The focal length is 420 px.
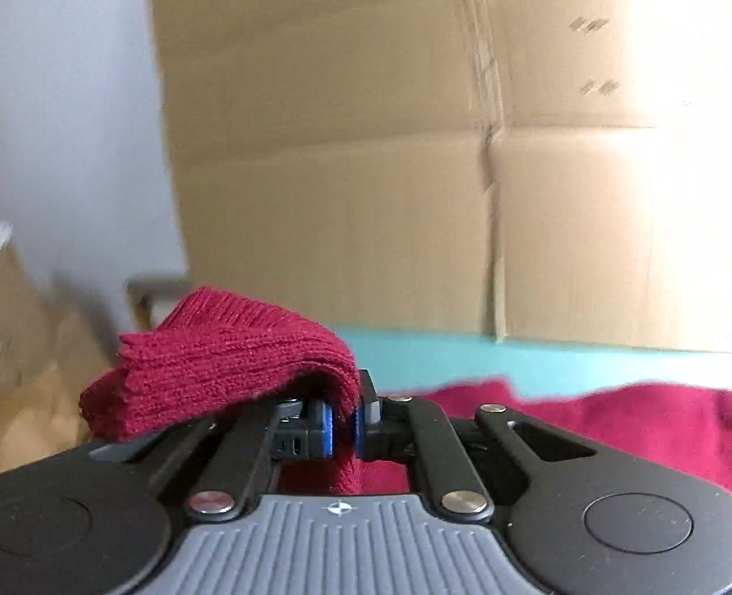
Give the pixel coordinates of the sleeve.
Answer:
[222, 365]

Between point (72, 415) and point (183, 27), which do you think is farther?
point (72, 415)

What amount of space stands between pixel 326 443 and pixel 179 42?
644mm

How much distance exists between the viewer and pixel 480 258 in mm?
493

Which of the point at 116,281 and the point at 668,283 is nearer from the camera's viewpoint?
the point at 668,283

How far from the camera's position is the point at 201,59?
20.16 inches

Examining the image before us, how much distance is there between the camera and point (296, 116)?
50.4 cm

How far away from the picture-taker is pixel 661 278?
41.3 cm

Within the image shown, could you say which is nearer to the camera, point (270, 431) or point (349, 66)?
point (270, 431)

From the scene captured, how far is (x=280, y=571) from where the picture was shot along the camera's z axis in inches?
1.73

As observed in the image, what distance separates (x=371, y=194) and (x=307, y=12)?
0.254 meters

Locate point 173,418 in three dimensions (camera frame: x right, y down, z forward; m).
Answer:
(-0.037, 0.024, 0.076)

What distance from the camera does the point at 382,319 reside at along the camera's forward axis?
566 millimetres

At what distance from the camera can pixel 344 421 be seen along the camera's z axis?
0.108m

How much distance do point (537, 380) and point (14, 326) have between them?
86.9 centimetres

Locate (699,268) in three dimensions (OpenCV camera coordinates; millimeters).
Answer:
(395, -29, 390)

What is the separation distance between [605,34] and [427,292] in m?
0.384

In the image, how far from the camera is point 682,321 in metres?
0.415
